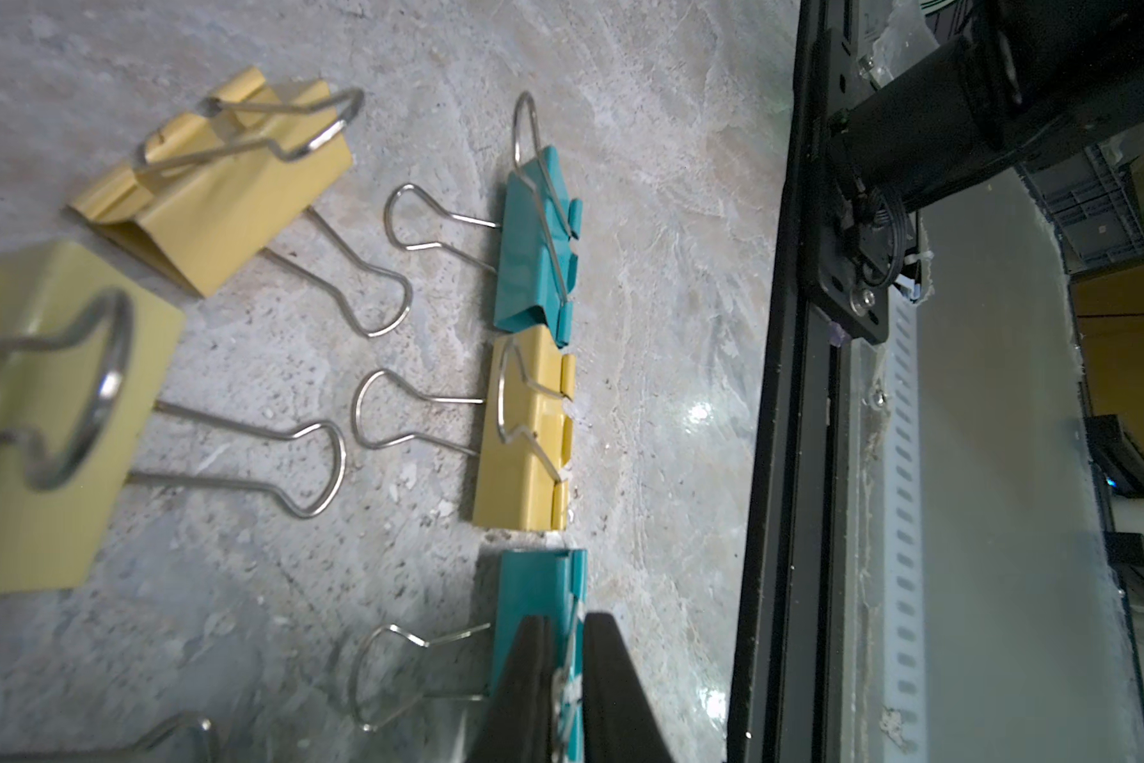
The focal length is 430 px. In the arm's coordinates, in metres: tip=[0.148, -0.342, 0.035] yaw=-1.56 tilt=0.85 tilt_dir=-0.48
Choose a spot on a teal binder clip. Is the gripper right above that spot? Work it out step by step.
Teal binder clip: at (535, 587)
Where the gripper would land: (552, 628)
Error right in the image ~ -0.002 m
Error up in the image ~ 0.007 m
Image right, in the arm's axes = (cos(yaw), sin(yaw)) = (cos(-1.56), sin(-1.56)) = (0.011, -1.000)
Image up, in the arm's axes = (-sin(yaw), cos(yaw)) = (1.000, 0.011)
Move = error right * image right + error up * image up = -0.002 * (0.011, -1.000) + 0.007 * (1.000, 0.011) = (0.007, 0.002) m
Goal = tip + move = (0.148, -0.342) + (0.007, 0.002) = (0.155, -0.340) m
Length of the move = sqrt(0.007**2 + 0.002**2) = 0.007 m
Lined up (within 0.02 m)? 0.007 < 0.02, so yes
